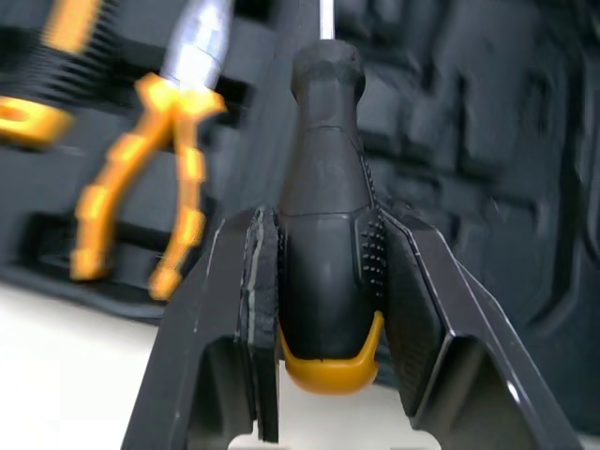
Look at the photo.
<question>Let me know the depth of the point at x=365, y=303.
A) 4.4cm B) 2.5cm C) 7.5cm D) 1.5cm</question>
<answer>C</answer>
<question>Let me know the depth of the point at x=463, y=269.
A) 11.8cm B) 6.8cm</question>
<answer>B</answer>
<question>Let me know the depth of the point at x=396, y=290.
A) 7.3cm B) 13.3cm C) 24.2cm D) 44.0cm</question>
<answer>A</answer>
